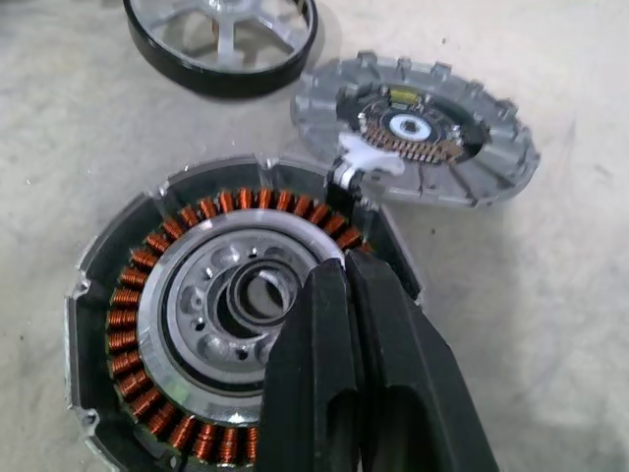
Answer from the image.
Straight-line distance, the spot at pixel (366,42) to the rotor at (221,38): 7.0 centimetres.
In the depth comparison of the spot at pixel (263,40) and the spot at pixel (318,88), the closer one is the spot at pixel (318,88).
The distance between the lens and the lid at (419,127) is 15.4 centimetres.
The rotor at (221,38) is at a depth of 17.5 centimetres.
